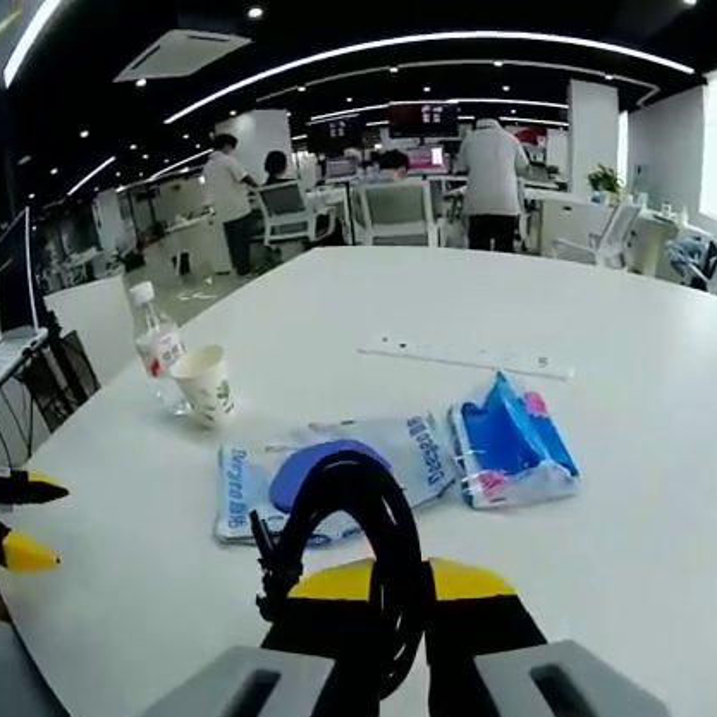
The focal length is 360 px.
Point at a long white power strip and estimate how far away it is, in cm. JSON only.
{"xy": [384, 344], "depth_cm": 51.4}
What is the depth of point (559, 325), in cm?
54.0
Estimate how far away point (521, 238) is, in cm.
250.9
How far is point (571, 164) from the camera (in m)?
3.779
